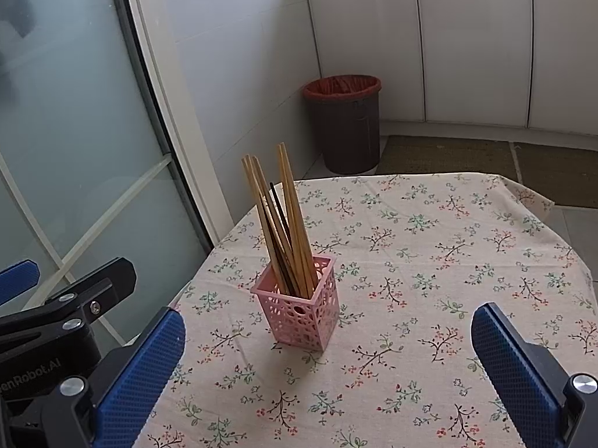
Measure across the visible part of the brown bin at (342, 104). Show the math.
True size: about 22.8 cm
Opposite edges: (311, 124), (378, 124)
Size in pixels = 378 - 311 = 67 px
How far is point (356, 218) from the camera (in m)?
0.63
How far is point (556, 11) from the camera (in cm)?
87.6
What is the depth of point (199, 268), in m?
0.63
